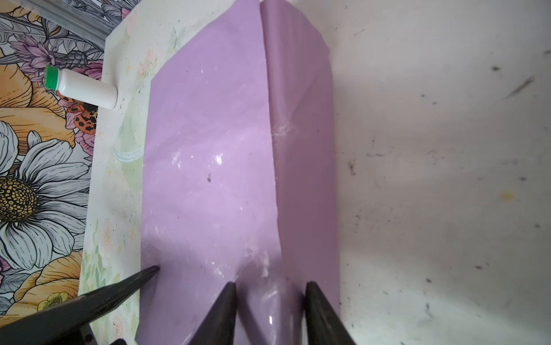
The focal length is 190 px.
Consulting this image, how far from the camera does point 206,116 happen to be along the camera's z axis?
11.4 cm

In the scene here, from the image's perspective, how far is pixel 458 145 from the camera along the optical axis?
10.7 centimetres

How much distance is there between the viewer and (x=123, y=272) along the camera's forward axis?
361 mm

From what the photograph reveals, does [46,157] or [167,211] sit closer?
[167,211]

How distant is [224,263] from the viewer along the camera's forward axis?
3.95 inches

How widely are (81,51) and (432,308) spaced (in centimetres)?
86.2

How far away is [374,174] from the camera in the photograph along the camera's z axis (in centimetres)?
13.0

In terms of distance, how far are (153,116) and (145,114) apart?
0.788 ft

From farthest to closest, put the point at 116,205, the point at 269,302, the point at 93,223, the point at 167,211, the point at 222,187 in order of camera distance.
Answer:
the point at 93,223 → the point at 116,205 → the point at 167,211 → the point at 222,187 → the point at 269,302

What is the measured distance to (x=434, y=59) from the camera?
115 mm

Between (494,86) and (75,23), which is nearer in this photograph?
(494,86)

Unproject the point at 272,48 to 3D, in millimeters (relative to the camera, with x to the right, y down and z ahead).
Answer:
(1, -60, 92)

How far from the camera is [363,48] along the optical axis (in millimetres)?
139

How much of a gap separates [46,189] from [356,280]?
0.752 metres

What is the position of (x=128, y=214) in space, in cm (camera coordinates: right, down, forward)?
(-26.7, 5.5, 36.3)

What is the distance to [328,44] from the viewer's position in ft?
0.506

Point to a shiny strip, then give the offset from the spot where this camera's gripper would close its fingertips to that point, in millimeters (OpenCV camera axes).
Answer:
[270,320], offset (1, 3, -14)

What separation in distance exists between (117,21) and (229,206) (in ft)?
2.353
